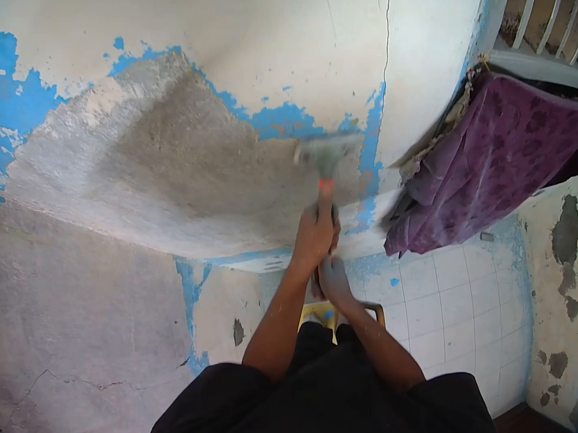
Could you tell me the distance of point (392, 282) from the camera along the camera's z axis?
1741 millimetres

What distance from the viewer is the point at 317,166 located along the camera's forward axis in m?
0.361

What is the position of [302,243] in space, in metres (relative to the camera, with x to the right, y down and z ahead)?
(0.020, 0.041, 0.387)

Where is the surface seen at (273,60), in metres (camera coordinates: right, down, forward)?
(-0.013, -0.158, 0.217)

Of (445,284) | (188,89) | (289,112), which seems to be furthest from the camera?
(445,284)

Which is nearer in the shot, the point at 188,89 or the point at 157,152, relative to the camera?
the point at 188,89

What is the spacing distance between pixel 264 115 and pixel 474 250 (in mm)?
2117

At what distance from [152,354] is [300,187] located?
739mm

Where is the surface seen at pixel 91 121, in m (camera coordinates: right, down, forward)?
(-0.244, -0.120, 0.221)

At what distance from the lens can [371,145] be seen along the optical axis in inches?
15.40

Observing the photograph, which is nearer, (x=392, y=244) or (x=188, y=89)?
(x=188, y=89)

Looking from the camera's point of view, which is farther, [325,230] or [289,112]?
[325,230]

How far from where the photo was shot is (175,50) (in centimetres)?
17.5

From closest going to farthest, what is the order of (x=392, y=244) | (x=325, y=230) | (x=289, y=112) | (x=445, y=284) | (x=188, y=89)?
1. (x=188, y=89)
2. (x=289, y=112)
3. (x=325, y=230)
4. (x=392, y=244)
5. (x=445, y=284)

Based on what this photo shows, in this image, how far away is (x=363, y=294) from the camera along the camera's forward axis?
177.5 centimetres

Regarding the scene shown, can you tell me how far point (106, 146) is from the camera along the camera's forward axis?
0.274 metres

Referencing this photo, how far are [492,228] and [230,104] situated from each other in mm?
2337

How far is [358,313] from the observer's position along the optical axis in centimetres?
41.5

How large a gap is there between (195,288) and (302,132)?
94.1cm

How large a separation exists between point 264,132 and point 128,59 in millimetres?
205

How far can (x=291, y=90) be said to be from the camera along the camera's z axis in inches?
10.20

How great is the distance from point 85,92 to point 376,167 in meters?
0.490

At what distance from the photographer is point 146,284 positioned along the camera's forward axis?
2.470 ft
